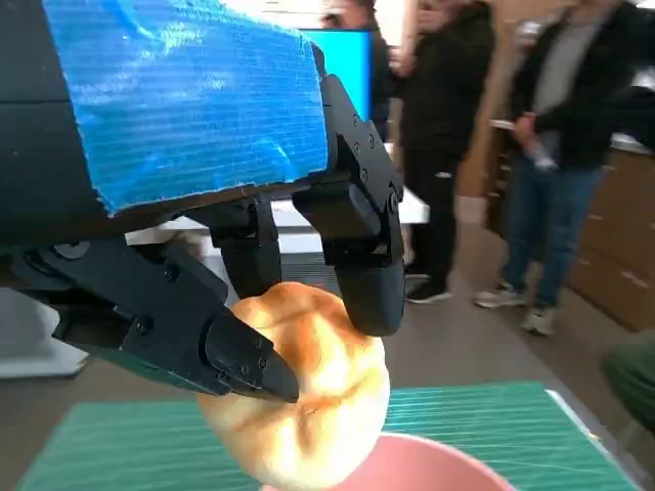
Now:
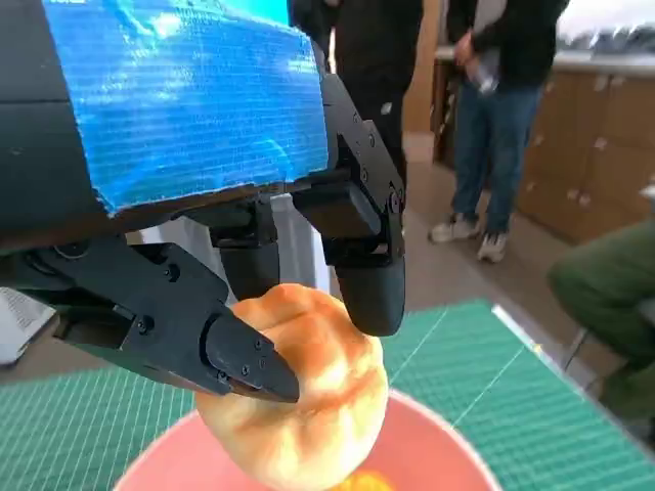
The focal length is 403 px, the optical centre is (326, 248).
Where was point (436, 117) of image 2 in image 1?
[488, 182]
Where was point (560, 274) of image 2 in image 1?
[614, 360]
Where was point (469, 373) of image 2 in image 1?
[524, 450]
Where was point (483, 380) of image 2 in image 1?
[538, 458]
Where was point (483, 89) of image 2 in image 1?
[540, 165]
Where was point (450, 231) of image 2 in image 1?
[497, 298]
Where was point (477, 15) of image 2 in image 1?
[537, 98]
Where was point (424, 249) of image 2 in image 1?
[468, 311]
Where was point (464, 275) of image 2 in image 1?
[509, 346]
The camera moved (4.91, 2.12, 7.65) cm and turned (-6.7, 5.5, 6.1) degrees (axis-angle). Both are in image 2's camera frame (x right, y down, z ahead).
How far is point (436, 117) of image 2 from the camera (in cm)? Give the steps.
Same point in image 1: (488, 182)
Lens distortion: small
Without the rotation = (488, 182) rotated by (6.7, -5.5, -6.1) degrees = (438, 121)
Disparity in y = 121 - 117 = 4 px, too small to triangulate
Depth by eye ≈ 343.1 cm
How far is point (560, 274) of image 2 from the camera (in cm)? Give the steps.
Same point in image 1: (614, 360)
Lens distortion: small
Without the rotation = (614, 360) rotated by (6.7, -5.5, -6.1) degrees = (561, 279)
Disparity in y = 279 - 274 = 5 px, too small to triangulate
Depth by eye ≈ 99.1 cm
